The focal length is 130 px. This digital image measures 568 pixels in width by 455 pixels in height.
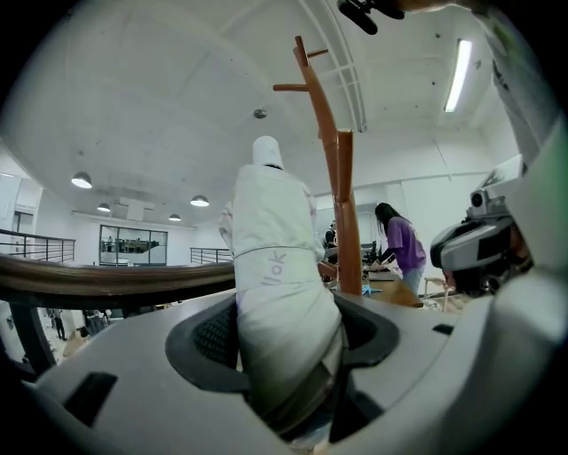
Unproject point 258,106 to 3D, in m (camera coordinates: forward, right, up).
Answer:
(1.960, -0.448, 2.237)

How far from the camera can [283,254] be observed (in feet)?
0.295

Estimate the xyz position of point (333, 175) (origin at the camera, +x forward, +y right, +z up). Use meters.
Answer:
(0.184, 0.074, 0.077)

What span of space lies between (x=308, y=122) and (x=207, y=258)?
6.012 metres

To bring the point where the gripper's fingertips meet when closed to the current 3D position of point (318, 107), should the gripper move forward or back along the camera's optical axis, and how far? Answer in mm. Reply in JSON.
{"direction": "forward", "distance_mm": 90}

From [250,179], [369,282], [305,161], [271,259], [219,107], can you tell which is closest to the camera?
[271,259]

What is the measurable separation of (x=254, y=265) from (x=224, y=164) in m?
4.144

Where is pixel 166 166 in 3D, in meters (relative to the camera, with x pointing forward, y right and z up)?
(2.916, -3.315, 1.733)

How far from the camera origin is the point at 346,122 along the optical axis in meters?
2.281

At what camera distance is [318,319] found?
71mm

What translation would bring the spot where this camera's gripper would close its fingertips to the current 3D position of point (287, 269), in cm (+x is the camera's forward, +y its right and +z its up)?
(-2.4, -0.5, 2.6)

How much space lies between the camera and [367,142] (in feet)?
7.513

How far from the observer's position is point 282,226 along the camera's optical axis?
0.320 feet

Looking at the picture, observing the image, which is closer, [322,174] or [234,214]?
[234,214]

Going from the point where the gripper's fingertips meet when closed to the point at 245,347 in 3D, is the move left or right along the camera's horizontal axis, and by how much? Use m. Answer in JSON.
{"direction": "left", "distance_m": 0.034}

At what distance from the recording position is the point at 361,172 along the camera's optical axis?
2.363 m

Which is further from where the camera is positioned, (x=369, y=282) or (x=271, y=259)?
(x=369, y=282)

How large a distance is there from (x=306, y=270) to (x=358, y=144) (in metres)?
3.343

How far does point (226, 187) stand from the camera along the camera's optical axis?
4419mm

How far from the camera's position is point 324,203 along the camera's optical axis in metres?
4.529

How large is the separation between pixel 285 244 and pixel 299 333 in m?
0.057

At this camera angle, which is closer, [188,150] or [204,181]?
[188,150]

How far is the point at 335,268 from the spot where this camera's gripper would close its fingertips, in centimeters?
9.6

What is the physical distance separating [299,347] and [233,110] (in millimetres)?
3122

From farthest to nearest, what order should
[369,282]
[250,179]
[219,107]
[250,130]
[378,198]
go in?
[378,198], [250,130], [219,107], [369,282], [250,179]

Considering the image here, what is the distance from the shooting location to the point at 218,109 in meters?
1.894

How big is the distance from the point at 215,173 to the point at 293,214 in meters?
4.491
